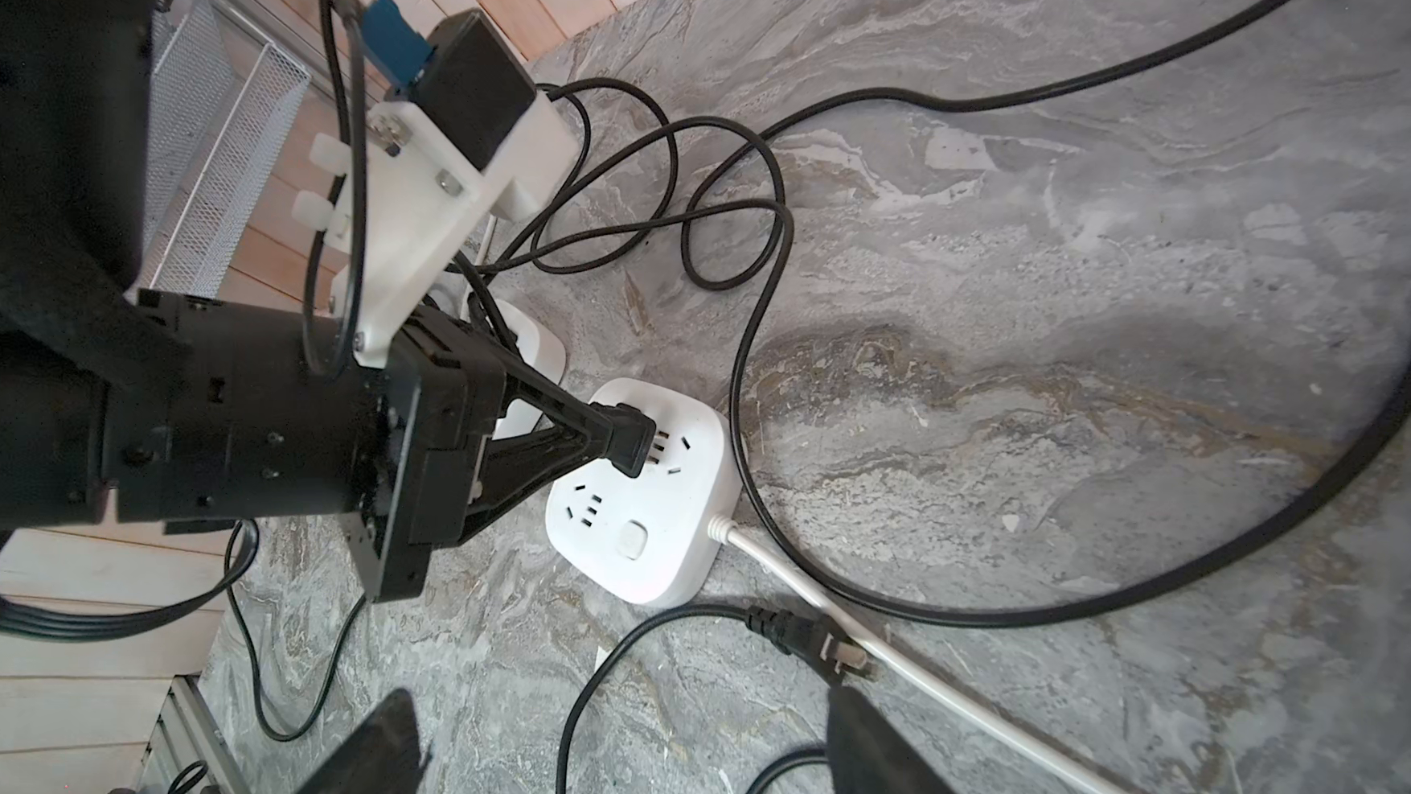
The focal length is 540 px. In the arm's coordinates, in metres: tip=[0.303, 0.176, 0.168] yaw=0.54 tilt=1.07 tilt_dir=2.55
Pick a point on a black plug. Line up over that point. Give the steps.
Black plug: pixel (810, 638)
Going straight down, the gripper lands at: (881, 710)
Gap right in the picture ~ -0.016 m
Gap up in the picture ~ 0.024 m
Picture right, in the arm's axes = (cos(yaw), sin(yaw)) = (cos(0.54), sin(0.54)) = (0.858, 0.514)
Picture up, in the arm's axes = (-sin(yaw), cos(yaw)) = (-0.514, 0.858)
Move = gap right * picture right + gap up * picture up = -0.016 * (0.858, 0.514) + 0.024 * (-0.514, 0.858) = (-0.026, 0.012) m
Goal = tip + move = (0.303, 0.176) + (-0.026, 0.012) = (0.277, 0.188) m
Length of the move = sqrt((-0.026)**2 + 0.012**2) = 0.029 m
Lined up to begin with (within 0.02 m)? 0.029 >= 0.02, so no
